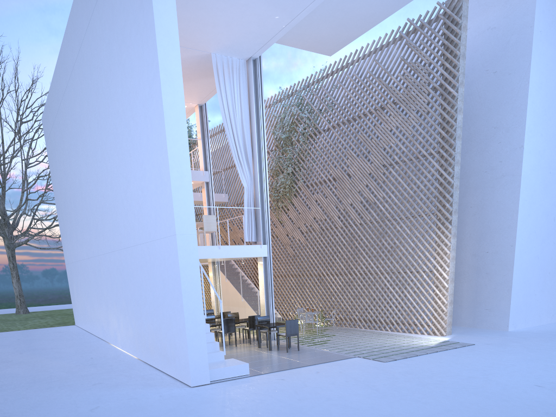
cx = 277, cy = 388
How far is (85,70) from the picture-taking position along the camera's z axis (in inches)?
220

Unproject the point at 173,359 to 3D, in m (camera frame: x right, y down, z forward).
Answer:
(-1.07, -0.29, 4.59)

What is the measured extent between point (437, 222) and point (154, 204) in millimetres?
3893

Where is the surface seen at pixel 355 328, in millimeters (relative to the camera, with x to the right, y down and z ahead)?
(1350, -1038, 7741)

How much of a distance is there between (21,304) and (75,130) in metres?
10.0

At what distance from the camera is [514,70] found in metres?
5.92

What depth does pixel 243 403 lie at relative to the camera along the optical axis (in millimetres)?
3688

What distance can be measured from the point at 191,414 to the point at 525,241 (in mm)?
5636

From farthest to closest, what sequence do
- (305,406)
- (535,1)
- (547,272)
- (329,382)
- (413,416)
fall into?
(547,272) > (535,1) > (329,382) > (305,406) > (413,416)

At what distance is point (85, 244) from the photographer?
302 inches

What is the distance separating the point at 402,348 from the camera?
18.6 ft

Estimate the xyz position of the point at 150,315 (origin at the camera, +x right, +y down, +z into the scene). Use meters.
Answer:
(-1.44, -0.82, 5.03)

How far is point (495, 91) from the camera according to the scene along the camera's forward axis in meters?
6.18

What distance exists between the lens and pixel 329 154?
7.42 m

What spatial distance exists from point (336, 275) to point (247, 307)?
2.15 m

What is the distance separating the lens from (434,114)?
5.87 m

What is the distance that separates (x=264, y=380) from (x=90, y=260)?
190 inches

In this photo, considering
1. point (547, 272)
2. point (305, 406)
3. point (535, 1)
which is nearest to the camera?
point (305, 406)

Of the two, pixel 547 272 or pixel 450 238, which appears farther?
pixel 547 272

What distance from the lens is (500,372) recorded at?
4269 mm

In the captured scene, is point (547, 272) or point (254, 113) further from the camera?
point (547, 272)

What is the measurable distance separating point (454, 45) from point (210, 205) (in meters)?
4.21

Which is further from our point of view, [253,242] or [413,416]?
[253,242]
